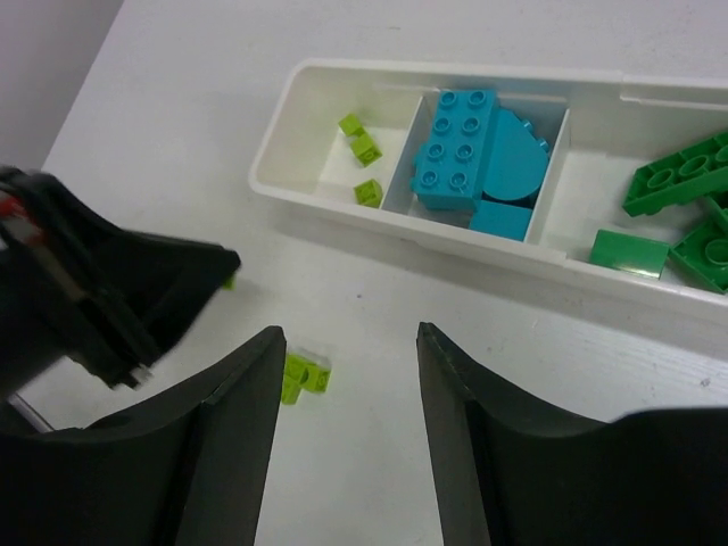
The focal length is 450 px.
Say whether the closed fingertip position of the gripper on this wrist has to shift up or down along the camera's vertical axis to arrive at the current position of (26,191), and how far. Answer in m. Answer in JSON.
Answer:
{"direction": "up", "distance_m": 0.051}

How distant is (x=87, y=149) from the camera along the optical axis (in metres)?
0.49

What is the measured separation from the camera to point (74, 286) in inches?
7.22

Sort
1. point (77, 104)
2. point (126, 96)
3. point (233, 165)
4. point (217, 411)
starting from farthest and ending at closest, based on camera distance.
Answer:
point (77, 104) → point (126, 96) → point (233, 165) → point (217, 411)

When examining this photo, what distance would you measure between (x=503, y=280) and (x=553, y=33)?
0.17m

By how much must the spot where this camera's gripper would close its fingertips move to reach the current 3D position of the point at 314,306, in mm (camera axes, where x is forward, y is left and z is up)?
(172, 32, -2)

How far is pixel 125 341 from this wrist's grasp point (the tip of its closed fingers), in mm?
120

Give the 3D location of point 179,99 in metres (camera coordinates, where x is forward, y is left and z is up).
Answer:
(0.446, 0.187, 0.177)

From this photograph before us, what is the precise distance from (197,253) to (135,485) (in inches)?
8.02

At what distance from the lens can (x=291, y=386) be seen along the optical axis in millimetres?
300

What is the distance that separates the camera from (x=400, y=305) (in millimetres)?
294

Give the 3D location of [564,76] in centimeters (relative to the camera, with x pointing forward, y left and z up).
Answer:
(22.0, -9.8, 9.8)

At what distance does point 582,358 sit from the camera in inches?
9.54

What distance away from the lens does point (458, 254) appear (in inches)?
10.74

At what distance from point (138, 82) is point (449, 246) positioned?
42.4cm

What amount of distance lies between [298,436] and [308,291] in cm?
9.9

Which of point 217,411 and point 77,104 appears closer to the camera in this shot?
point 217,411

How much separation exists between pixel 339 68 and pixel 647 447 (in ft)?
0.96

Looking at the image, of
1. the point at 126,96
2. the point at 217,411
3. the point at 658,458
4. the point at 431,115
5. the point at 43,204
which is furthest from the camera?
the point at 126,96

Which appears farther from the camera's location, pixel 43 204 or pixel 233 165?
pixel 233 165

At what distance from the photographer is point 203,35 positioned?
455 mm

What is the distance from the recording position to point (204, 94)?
1.415 ft

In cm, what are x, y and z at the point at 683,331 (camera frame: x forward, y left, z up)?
(22.6, -16.1, -2.8)

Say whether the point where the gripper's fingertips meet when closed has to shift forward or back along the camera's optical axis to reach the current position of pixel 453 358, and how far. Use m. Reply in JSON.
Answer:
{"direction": "back", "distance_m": 0.040}

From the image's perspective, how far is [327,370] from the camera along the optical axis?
0.30m

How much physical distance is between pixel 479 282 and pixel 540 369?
6.1 cm

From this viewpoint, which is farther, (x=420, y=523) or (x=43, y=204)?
(x=420, y=523)
